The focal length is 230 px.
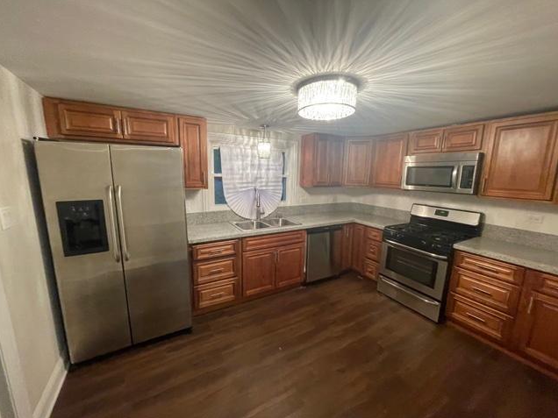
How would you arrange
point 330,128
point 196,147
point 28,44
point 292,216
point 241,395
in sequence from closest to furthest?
point 28,44
point 241,395
point 196,147
point 330,128
point 292,216

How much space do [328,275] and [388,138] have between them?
2.12 m

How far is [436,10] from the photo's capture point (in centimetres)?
83

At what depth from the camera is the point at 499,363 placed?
2.00 metres

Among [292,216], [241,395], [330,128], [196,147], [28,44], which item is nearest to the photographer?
[28,44]

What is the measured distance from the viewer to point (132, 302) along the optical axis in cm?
200

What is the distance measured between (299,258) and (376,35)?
2547 mm

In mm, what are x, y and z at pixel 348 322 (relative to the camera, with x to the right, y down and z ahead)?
(760, 1232, 2512)

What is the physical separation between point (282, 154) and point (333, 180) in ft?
3.02

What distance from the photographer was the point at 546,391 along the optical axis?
1.74 metres

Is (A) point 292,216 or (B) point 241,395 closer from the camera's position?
(B) point 241,395

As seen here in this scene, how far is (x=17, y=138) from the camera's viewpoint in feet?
4.84

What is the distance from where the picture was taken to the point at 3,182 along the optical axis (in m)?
1.30

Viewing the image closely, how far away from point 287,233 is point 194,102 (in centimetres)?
178

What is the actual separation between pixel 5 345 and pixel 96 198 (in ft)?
3.17

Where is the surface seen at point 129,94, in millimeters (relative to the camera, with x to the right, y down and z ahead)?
(-1159, -891, 1787)

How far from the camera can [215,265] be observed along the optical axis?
8.37ft

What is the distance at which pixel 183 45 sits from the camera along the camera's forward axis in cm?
107

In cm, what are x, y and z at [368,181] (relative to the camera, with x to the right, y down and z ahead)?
(134, -41, 349)

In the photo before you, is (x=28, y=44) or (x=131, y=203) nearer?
(x=28, y=44)

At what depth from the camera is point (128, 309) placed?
199 centimetres

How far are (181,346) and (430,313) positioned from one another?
2596 mm

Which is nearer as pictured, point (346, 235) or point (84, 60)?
point (84, 60)
